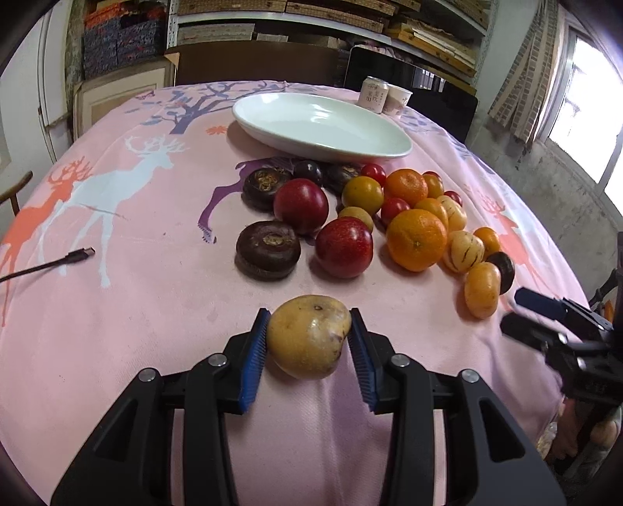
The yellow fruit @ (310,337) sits 3.6 in from the camera.
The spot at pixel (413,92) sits 40.7 in from the camera.
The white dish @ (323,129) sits 13.1 in from the camera.
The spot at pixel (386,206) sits 7.7 in from the camera.
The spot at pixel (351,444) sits 3.6 in from the camera.
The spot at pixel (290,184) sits 6.4 in from the camera.
